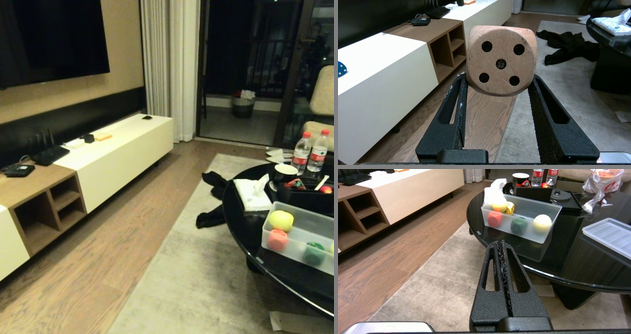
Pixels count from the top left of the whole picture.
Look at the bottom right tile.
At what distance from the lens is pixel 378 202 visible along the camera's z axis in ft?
3.627

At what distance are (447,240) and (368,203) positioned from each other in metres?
0.664

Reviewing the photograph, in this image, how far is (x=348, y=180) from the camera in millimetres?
1100

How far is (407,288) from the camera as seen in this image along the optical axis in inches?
34.68

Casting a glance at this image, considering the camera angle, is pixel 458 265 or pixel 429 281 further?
pixel 458 265

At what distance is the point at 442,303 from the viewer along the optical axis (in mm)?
801

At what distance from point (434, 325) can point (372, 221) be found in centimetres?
104.9

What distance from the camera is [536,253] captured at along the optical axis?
0.484 m

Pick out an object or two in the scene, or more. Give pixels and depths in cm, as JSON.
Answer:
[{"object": "black round table", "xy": [567, 260], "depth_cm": 45.7}]

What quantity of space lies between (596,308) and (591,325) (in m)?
0.113

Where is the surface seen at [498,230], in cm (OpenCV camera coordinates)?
(4.7, -7.5, 57.8)

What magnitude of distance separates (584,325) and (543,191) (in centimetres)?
65.4

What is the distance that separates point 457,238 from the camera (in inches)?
49.24

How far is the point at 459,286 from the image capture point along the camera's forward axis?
0.886 meters

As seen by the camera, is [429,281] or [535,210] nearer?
[535,210]

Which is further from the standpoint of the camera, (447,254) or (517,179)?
(447,254)

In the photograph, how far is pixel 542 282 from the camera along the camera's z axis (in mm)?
886

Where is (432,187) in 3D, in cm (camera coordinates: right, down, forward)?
(-54.4, -64.1, 151.8)
